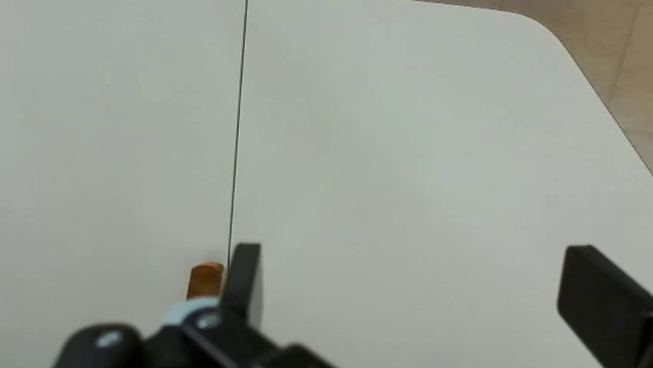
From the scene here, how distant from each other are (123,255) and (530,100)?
0.404m

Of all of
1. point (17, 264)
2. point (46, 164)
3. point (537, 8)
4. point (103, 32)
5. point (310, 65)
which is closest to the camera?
point (310, 65)

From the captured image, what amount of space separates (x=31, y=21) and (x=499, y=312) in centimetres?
49.2

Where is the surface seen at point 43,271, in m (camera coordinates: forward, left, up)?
(0.592, 0.304, -0.093)

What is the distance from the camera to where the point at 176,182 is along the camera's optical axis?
1.714 ft

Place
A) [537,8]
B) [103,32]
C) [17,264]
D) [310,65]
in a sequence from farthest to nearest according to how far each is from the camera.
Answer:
[537,8], [17,264], [103,32], [310,65]

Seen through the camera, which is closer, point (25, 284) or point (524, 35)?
point (524, 35)

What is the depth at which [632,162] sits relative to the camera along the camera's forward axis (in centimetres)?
41.9

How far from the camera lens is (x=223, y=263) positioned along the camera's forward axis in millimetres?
534

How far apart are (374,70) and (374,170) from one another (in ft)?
0.267

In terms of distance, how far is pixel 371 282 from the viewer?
0.501 metres

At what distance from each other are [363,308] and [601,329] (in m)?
0.380

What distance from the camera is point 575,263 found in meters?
0.155

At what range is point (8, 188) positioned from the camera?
57.3 centimetres

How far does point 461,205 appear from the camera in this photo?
461 millimetres

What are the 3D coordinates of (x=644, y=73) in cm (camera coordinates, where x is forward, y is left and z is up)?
(102.6, -56.5, 19.5)

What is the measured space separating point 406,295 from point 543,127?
0.180 meters

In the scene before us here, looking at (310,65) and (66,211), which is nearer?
(310,65)

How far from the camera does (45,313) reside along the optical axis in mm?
606

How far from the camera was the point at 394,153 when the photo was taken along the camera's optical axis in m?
0.464

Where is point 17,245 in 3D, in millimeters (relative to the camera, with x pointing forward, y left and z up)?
(591, 332, -66)

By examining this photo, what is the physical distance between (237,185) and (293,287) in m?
0.109

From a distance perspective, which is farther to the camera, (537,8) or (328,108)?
(537,8)
